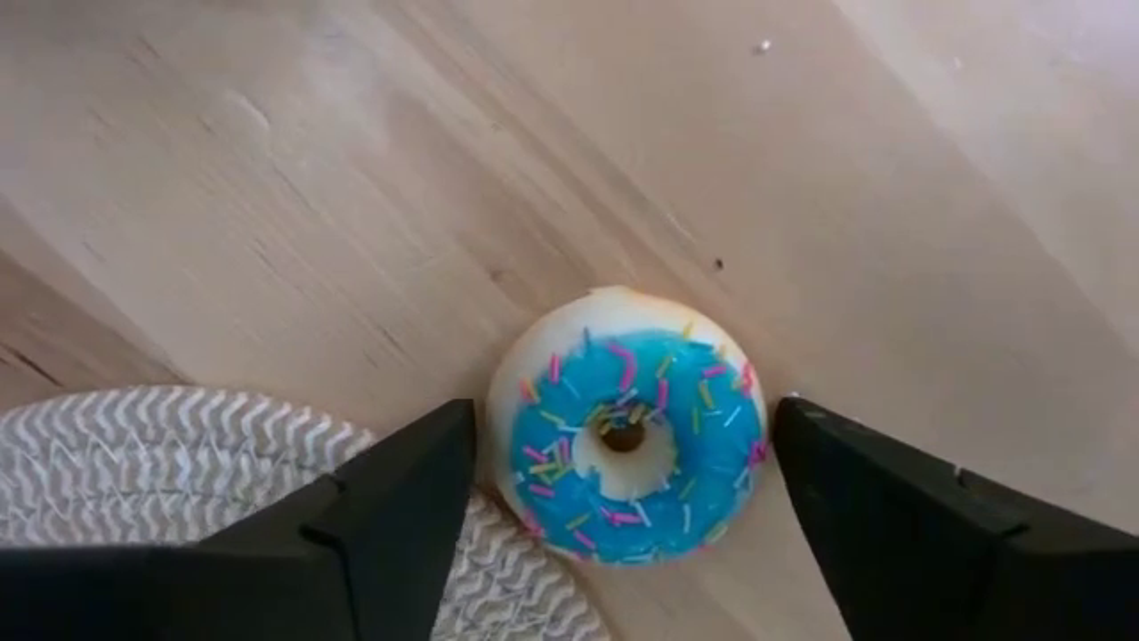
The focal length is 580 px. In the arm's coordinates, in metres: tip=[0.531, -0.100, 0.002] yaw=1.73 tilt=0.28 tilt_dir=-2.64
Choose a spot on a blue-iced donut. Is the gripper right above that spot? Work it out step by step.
Blue-iced donut: pixel (627, 447)
Where the gripper would land: (636, 421)
Offset right in the picture ~ -0.001 m
Offset up in the picture ~ -0.003 m
Picture right, in the arm's axes = (cos(yaw), sin(yaw)) = (cos(1.73), sin(1.73)) = (-0.159, 0.987)
Picture up, in the arm's axes = (-sin(yaw), cos(yaw)) = (-0.987, -0.159)
Move = offset right * picture right + offset up * picture up = -0.001 * (-0.159, 0.987) + (-0.003) * (-0.987, -0.159) = (0.003, -0.001) m
New position = tip + move = (0.531, -0.100) + (0.003, -0.001) = (0.534, -0.101) m
Distance to move = sqrt(0.003**2 + (-0.001)**2) = 0.003 m
Lined up (within 0.02 m)? 0.003 < 0.02, so yes
